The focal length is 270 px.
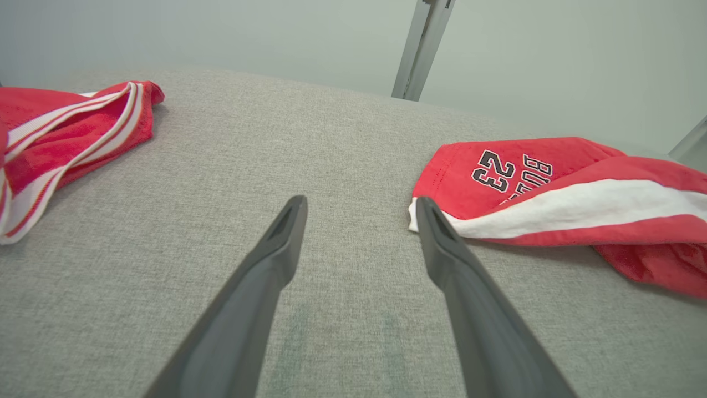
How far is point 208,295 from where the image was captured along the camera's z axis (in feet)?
0.472

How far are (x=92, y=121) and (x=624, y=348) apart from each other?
409 millimetres

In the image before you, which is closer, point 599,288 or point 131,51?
point 599,288

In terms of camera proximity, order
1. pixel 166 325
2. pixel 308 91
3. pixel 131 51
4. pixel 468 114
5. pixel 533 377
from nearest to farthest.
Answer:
pixel 533 377, pixel 166 325, pixel 308 91, pixel 468 114, pixel 131 51

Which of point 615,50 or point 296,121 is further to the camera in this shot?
point 615,50

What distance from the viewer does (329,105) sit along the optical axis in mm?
320

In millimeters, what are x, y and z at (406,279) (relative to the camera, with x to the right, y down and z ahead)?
(33, 50, 171)

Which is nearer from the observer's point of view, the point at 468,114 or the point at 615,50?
the point at 468,114

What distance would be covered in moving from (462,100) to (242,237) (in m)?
0.692

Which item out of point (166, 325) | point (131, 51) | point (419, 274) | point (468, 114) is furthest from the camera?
point (131, 51)

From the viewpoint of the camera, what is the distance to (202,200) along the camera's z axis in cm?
18.3

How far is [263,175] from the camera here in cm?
21.0

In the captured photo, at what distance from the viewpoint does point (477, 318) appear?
0.207 feet

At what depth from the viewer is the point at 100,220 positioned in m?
0.159

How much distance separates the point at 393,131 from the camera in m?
0.297

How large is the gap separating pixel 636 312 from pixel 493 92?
0.631 metres

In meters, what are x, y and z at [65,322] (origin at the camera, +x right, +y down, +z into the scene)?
(-0.138, 0.059, 0.122)

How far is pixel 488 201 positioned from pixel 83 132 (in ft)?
1.062

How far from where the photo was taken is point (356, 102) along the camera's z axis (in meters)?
0.344

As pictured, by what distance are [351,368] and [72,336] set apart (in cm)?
13.2

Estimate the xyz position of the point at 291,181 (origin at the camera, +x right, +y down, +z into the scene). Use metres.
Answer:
(-0.048, -0.013, 0.210)

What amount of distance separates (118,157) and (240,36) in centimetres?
48.6

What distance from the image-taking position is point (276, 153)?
9.09 inches
